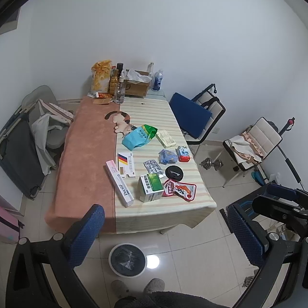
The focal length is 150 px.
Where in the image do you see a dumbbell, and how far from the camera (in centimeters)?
(210, 163), 164.3 centimeters

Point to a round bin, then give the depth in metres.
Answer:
(128, 259), 0.777 metres

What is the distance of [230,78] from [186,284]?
1.974m

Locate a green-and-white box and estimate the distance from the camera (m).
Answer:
[151, 187], 0.511 m

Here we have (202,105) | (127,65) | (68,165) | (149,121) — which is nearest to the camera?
(68,165)

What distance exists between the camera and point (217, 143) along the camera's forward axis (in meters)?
2.073

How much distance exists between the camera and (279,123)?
155.2 cm

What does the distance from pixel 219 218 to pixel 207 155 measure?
878 millimetres

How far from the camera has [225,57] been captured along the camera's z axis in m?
1.041

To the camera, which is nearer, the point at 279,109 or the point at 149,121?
the point at 149,121

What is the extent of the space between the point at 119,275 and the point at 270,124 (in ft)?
6.754

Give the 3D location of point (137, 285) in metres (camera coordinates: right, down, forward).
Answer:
(-0.149, 0.985, 0.783)

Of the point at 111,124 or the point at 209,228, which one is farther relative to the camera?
the point at 209,228

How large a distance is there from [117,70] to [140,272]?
129.4cm

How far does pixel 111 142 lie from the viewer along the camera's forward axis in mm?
707

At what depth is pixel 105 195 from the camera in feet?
1.710

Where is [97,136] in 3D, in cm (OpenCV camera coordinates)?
(-28.6, -8.9, 71.0)

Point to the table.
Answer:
(87, 152)

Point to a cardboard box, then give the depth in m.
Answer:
[137,85], 0.961 m

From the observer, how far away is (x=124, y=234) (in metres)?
1.052

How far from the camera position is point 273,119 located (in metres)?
1.636

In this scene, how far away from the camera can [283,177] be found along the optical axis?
4.853 feet

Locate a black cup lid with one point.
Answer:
(174, 171)
